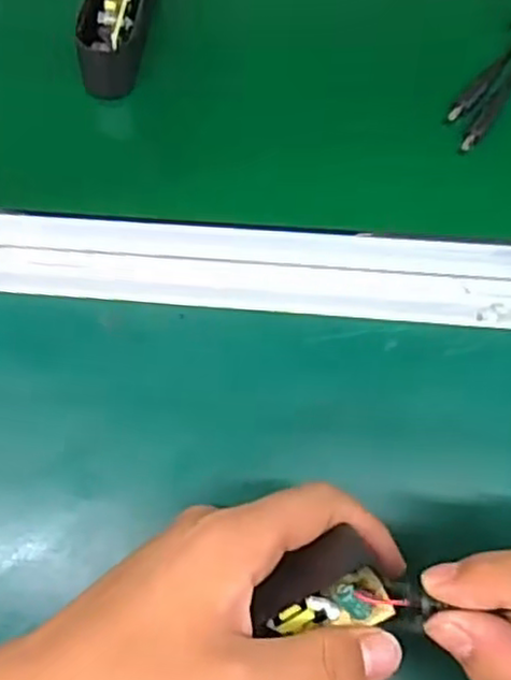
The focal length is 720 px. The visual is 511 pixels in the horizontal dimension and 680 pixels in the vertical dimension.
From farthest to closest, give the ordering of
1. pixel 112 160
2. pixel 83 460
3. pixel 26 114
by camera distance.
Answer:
pixel 112 160 > pixel 26 114 > pixel 83 460

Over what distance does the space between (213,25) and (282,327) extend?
1.447 feet

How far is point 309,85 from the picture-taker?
738 millimetres

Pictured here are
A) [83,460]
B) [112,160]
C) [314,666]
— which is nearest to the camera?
[314,666]

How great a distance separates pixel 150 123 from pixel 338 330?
0.430 metres

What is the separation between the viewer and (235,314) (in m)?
0.354

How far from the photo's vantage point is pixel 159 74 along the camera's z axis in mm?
697

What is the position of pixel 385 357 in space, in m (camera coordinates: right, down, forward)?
(0.058, 0.010, 0.353)

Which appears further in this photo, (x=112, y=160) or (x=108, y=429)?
(x=112, y=160)

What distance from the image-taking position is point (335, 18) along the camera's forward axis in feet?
2.349

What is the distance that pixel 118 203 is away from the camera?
71.5 cm

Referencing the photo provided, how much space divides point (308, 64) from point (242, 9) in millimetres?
78

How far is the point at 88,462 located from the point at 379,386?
0.461 ft

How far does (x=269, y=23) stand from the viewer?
27.97 inches

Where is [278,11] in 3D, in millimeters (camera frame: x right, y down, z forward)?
(12, -284, 707)

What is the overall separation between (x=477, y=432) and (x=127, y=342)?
0.544 ft

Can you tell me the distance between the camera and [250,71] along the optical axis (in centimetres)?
72.3

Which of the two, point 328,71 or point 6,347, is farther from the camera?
point 328,71

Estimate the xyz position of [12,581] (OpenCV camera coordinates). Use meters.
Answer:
(-0.112, 0.112, 0.309)

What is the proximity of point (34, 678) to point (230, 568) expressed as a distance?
0.081m

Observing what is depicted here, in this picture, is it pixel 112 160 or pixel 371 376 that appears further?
pixel 112 160

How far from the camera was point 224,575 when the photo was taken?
0.244 m

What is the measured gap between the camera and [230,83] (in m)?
0.724
